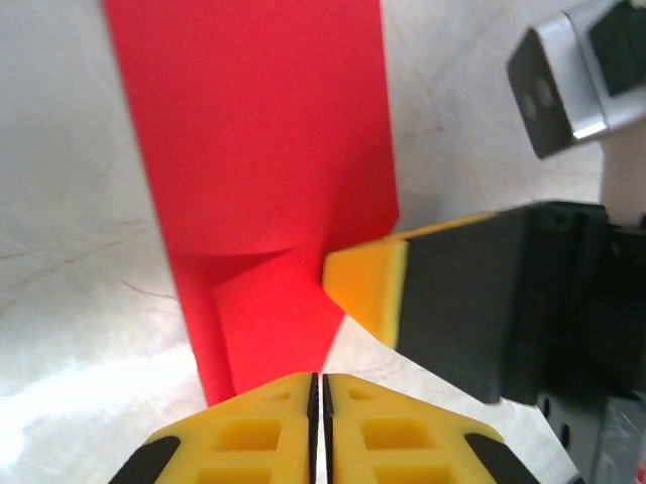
1. Estimate the camera's range to pixel (282, 362). (Unit: mm) Number only.
151
2. If I drew a straight line from pixel (514, 204) to pixel (378, 162), how long would it be? (Unit: mm) Number only.
102
3. How much more remote from the camera is pixel (495, 182) than pixel (36, 317)? (Unit: mm) Number only.
98
4. Find the distance between pixel (378, 162) and the camera. (Unit: mm) Number only.
159
5. depth of pixel (497, 269)
(Unit: mm) Number only.
114
6. How far is it from pixel (495, 182) over to pixel (497, 269)? (Unit: mm) Number only.
106
